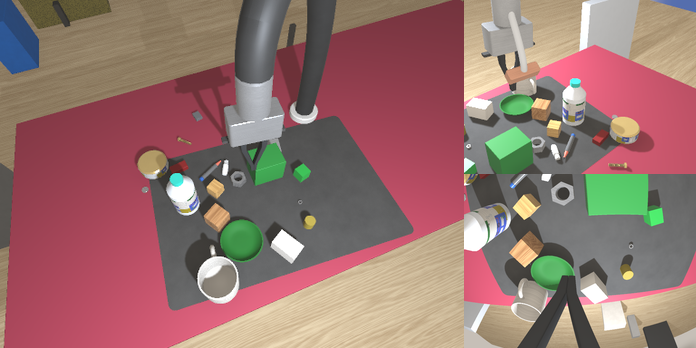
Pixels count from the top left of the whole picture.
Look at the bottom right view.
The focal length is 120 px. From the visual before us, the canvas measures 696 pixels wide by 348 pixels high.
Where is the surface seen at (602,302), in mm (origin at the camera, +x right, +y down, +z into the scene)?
(72, 131, 374)

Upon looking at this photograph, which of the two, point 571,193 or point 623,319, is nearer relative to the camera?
point 571,193

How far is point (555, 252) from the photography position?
279 mm

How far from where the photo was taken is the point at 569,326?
2059 mm

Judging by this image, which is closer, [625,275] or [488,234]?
[488,234]

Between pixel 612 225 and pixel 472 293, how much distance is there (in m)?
0.584

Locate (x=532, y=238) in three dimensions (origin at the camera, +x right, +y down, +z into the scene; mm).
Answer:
(-98, -46, 244)

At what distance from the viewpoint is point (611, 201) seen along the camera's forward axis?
14.5cm

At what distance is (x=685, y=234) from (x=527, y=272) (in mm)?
439

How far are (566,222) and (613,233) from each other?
101mm

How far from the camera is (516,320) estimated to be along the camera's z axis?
205.2 centimetres

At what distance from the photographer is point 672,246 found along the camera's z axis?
0.265 metres

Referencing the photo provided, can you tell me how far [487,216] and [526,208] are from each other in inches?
2.80

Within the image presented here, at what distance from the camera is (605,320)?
1.390 metres

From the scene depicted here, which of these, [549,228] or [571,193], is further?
[549,228]

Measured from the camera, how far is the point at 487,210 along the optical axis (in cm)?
16.6

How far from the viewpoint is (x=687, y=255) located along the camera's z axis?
27.9 cm
